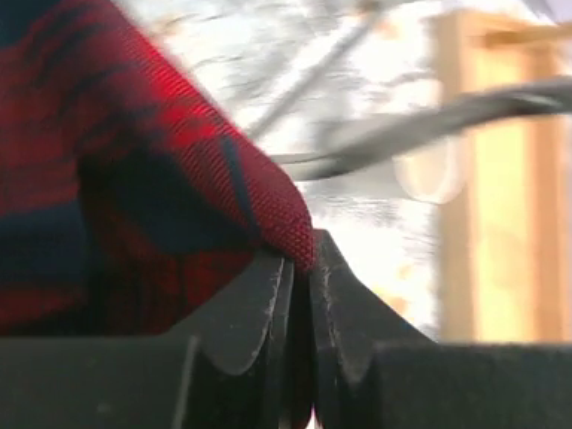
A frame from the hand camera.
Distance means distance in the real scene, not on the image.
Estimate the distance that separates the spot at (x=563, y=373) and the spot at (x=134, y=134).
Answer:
around 13.4 centimetres
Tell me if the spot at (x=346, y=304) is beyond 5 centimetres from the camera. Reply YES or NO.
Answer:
YES
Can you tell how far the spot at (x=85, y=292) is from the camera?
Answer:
around 17.5 centimetres
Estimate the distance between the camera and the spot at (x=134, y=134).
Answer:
around 15.2 centimetres
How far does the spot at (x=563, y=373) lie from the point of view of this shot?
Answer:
around 3.3 centimetres
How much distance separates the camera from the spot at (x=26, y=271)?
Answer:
around 17.8 centimetres
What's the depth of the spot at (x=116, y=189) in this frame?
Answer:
around 16.3 centimetres
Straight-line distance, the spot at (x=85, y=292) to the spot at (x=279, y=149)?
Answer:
around 38.3 centimetres
